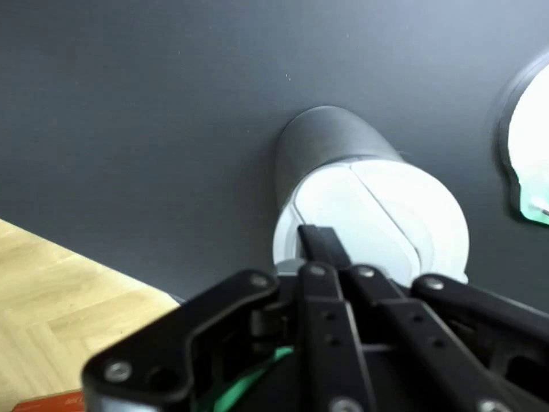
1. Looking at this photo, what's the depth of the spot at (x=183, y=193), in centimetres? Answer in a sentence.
The spot at (x=183, y=193) appears at a camera distance of 44.0 centimeters.
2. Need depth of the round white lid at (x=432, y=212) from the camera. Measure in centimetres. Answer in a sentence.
Seen from the camera, the round white lid at (x=432, y=212) lies at a depth of 19.0 centimeters.
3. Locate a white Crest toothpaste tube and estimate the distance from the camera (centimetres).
I can't tell, because I don't see any white Crest toothpaste tube.
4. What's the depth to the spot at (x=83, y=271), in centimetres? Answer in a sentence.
The spot at (x=83, y=271) has a depth from the camera of 131.2 centimeters.
